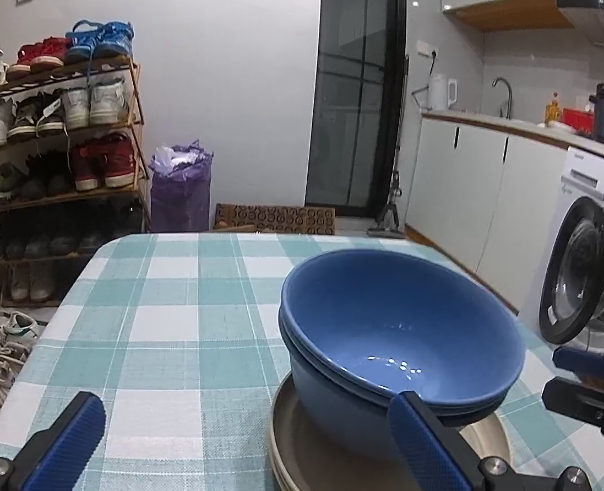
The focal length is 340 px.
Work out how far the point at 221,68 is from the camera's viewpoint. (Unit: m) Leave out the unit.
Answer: 1.122
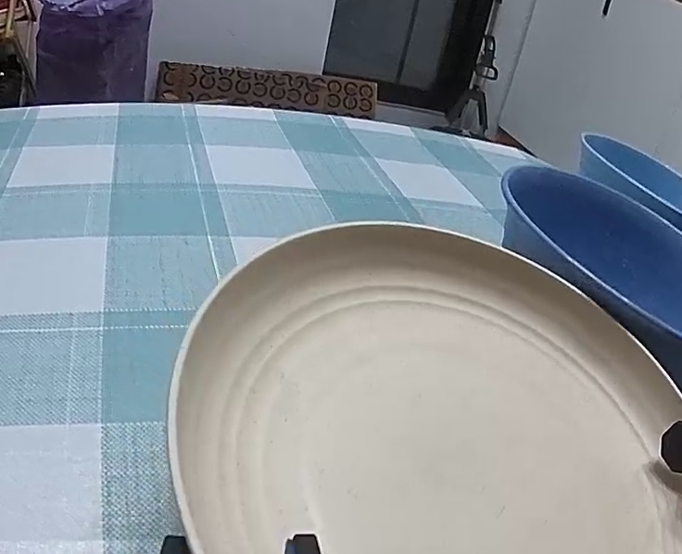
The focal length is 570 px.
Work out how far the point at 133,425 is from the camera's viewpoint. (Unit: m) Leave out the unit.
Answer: 0.211
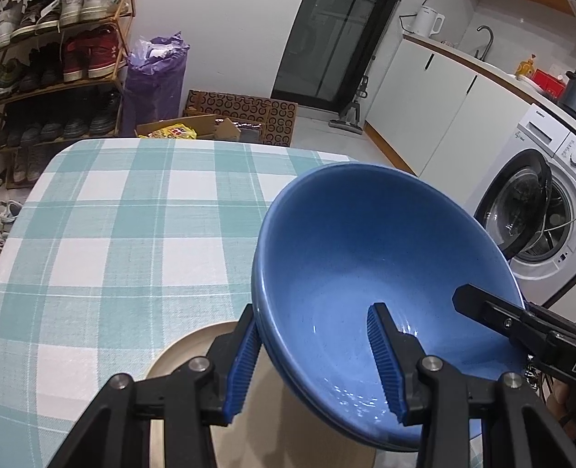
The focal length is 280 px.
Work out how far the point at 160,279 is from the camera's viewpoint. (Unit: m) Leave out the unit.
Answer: 0.293
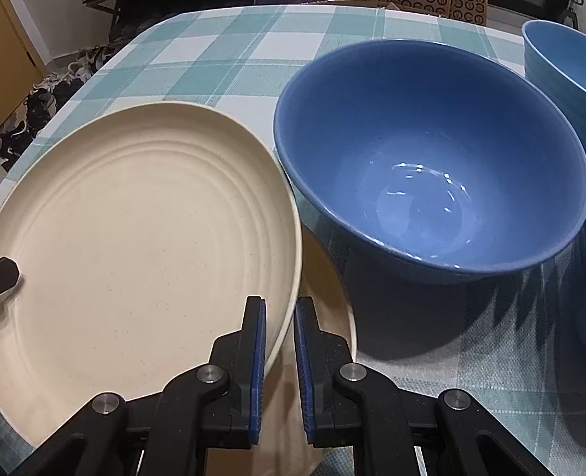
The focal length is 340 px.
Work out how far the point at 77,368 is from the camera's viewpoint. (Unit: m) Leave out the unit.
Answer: 0.140
